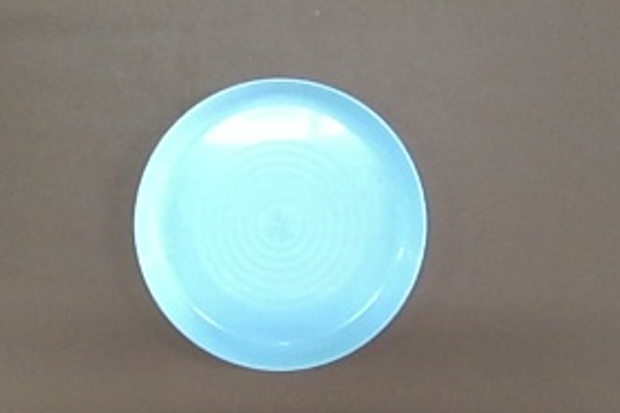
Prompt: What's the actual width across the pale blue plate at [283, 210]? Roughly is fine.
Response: approx. 185 mm

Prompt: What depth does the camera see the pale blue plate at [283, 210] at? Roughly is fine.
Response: approx. 553 mm

